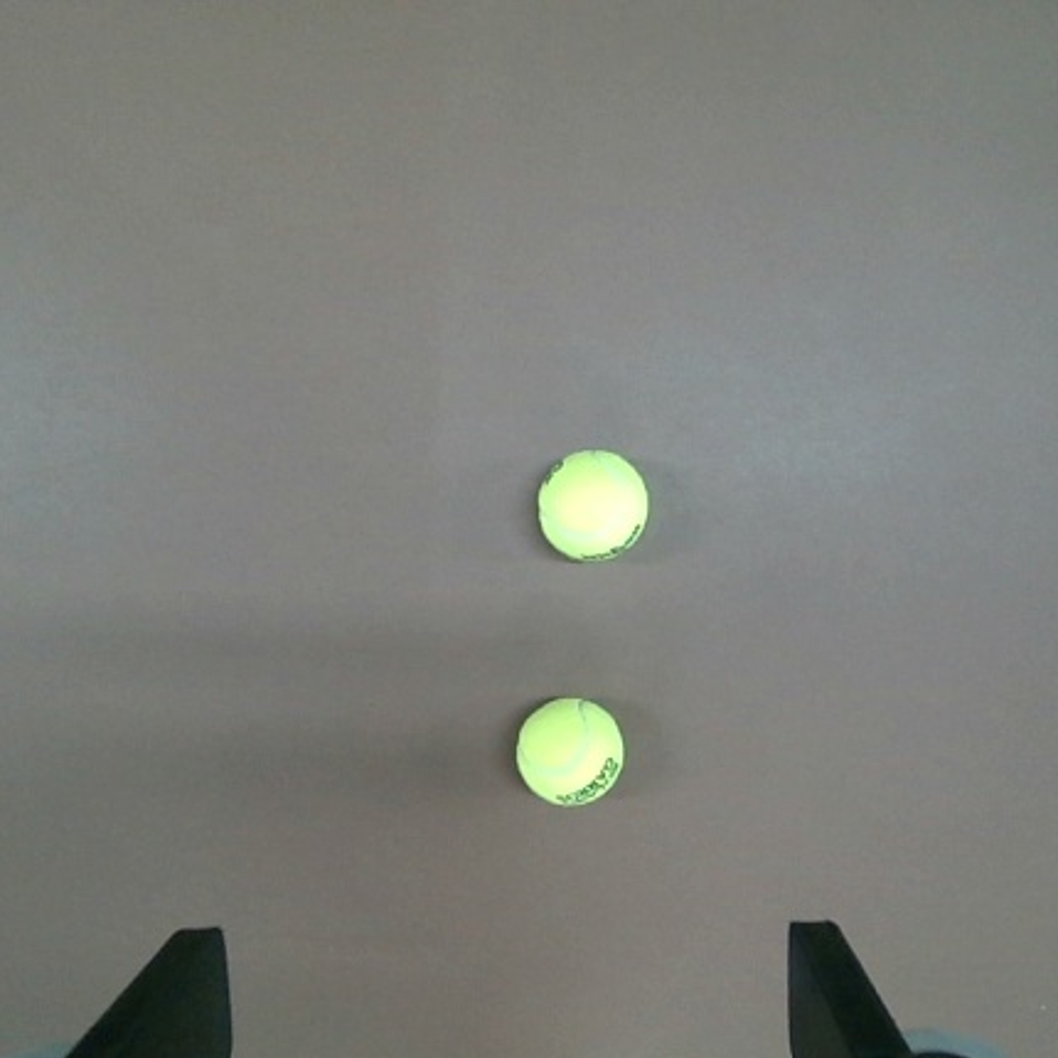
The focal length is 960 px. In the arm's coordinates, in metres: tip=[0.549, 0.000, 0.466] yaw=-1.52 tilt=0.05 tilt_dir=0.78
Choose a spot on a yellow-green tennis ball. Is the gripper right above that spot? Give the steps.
Yellow-green tennis ball: pixel (569, 744)
Spot straight below the gripper: (573, 630)
Offset right in the picture ≈ -0.002 m
Offset up in the picture ≈ -0.062 m
Picture right, in the arm's axes = (cos(yaw), sin(yaw)) = (cos(-1.52), sin(-1.52)) = (0.051, -0.999)
Picture up, in the arm's axes = (-sin(yaw), cos(yaw)) = (0.999, 0.051)
Move = offset right * picture right + offset up * picture up = -0.002 * (0.051, -0.999) + (-0.062) * (0.999, 0.051) = (-0.062, -0.001) m
Target = tip + move = (0.549, 0.000) + (-0.062, -0.001) = (0.487, -0.001) m
Distance to move = sqrt((-0.062)^2 + (-0.001)^2) = 0.062 m
Lined up (within 0.02 m)? 0.062 >= 0.02, so no
